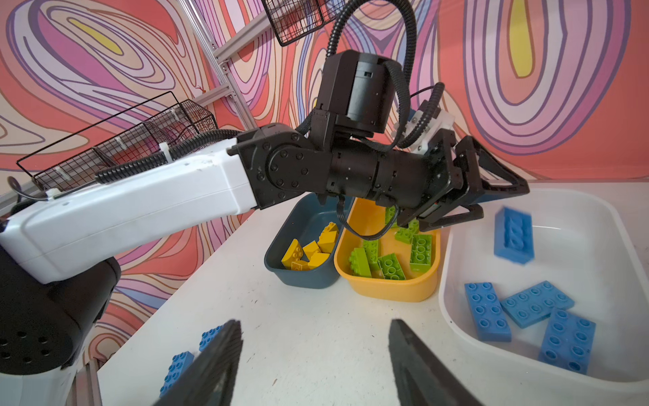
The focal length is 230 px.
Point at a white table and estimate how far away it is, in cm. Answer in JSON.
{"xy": [316, 298], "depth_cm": 43.0}
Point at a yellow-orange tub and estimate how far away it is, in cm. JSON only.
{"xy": [386, 289], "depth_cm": 33.3}
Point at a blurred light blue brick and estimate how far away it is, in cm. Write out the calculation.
Pixel: (514, 235)
Edge pixels: (513, 262), (515, 210)
Apparent span = sqrt((515 - 513)^2 + (262 - 210)^2) = 52 px
Actual span: about 6.6 cm
Depth = focal length * actual span / apparent span = 230 * 6.6 / 52 = 29.2 cm
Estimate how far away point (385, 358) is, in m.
0.308
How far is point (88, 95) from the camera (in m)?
0.545
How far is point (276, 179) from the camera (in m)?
0.191
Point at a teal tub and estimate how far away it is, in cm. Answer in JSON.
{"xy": [298, 277], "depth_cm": 42.1}
